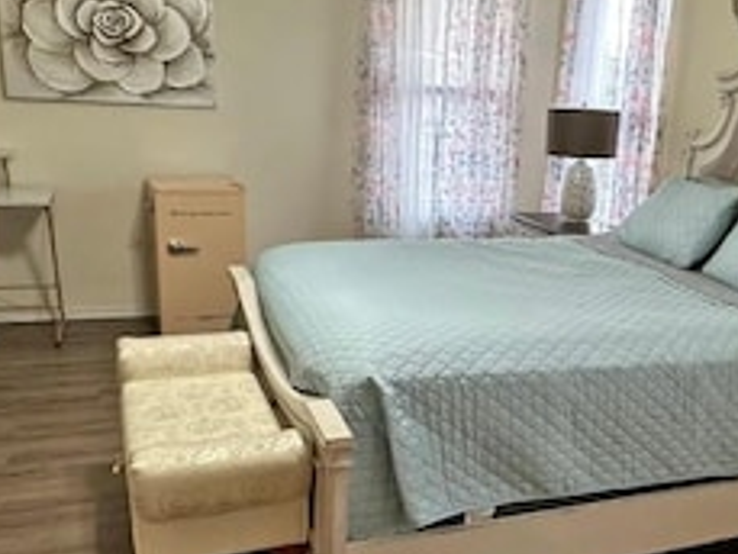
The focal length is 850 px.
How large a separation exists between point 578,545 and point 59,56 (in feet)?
11.5

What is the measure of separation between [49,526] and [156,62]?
2590 mm

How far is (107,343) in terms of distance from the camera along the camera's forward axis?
4450mm

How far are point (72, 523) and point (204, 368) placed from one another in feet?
2.02

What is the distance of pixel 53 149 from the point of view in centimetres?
457

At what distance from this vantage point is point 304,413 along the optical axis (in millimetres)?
2060

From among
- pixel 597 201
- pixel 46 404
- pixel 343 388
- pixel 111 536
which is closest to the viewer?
pixel 343 388

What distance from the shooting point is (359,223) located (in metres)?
4.91

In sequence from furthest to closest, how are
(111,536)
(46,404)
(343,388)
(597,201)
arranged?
(597,201) → (46,404) → (111,536) → (343,388)

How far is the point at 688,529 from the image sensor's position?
7.53 feet

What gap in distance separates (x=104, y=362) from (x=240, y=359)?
1.60m

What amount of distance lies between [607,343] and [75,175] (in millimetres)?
3260

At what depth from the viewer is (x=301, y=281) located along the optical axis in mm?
2768

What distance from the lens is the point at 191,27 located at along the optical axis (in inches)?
179

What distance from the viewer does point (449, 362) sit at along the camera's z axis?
6.80 ft

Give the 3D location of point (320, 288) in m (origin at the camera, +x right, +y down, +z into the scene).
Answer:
(-0.13, 0.04, 2.68)

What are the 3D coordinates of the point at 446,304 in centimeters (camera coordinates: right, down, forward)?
(24, 9, 249)

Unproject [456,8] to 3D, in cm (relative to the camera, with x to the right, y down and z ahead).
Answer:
(52, -148, 478)

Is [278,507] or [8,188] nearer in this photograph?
[278,507]

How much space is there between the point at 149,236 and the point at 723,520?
11.2 ft

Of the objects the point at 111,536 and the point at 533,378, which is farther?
the point at 111,536

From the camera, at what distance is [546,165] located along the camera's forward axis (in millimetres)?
5129

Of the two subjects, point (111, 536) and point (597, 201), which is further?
point (597, 201)
